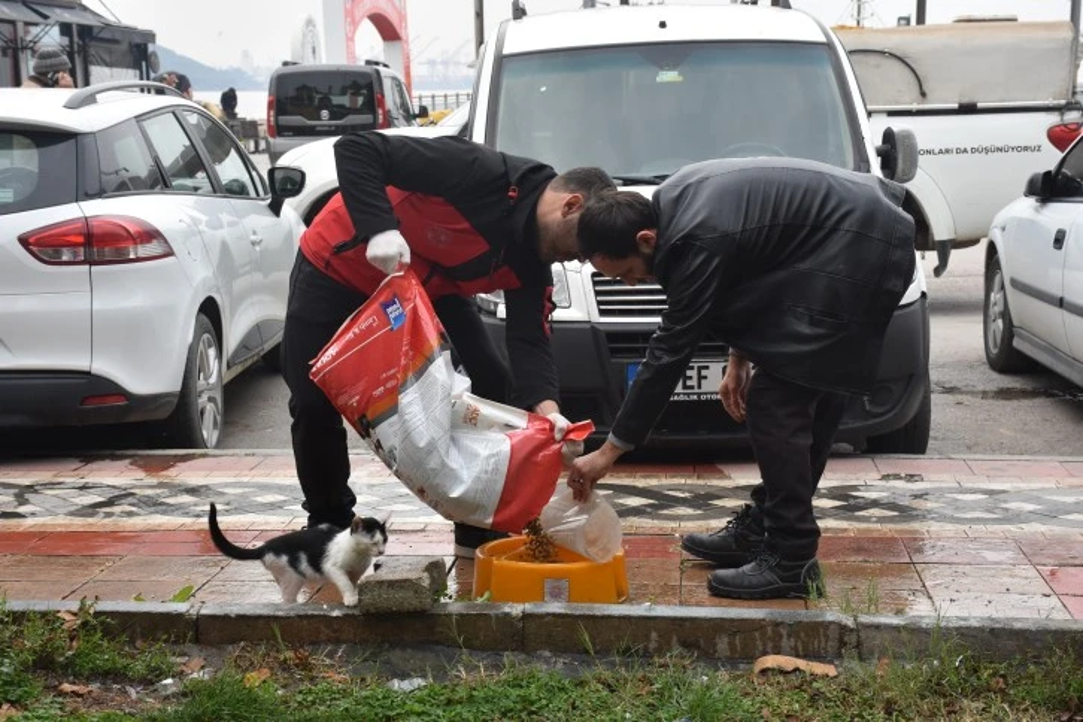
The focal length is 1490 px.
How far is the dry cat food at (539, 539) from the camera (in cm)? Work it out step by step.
Endpoints: (530, 522), (551, 562)
True size ≈ 15.1 cm
Apparent size = sqrt((551 - 530)^2 + (562 - 522)^2) = 45 px
Distance from the camera = focal length * true size / apparent size = 1490 * 15.1 / 45 = 500.0 cm
